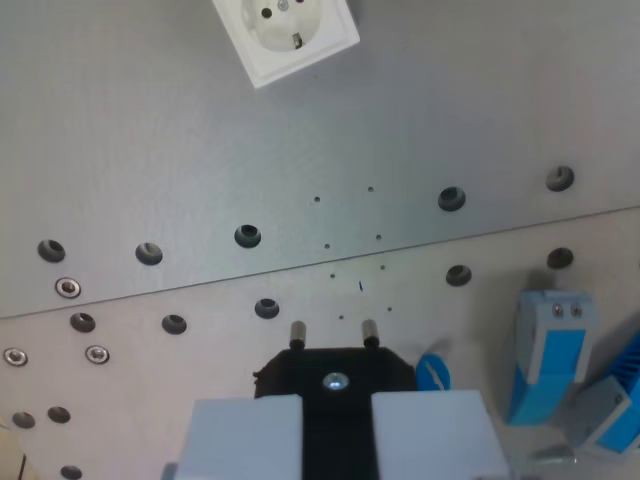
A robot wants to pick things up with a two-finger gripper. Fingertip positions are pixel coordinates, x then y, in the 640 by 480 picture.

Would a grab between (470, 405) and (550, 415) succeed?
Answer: No

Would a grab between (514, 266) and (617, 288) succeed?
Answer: No

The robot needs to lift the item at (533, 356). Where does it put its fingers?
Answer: [[485, 331], [608, 318]]

